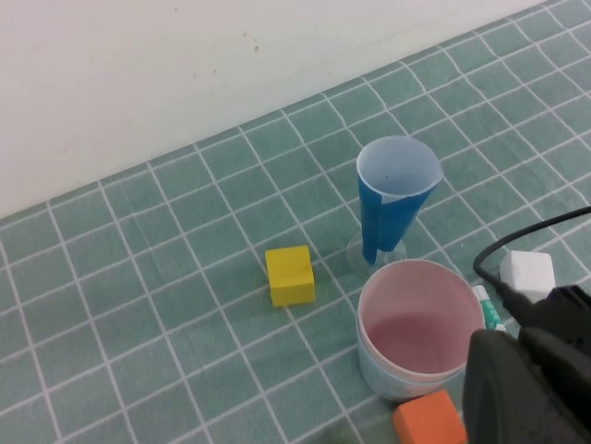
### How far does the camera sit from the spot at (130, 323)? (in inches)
Approx. 18 in

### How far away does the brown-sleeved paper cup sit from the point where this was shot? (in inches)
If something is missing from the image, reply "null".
null

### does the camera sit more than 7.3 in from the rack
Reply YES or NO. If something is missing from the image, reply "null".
null

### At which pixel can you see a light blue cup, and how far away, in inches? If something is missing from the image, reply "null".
(387, 377), 14 in

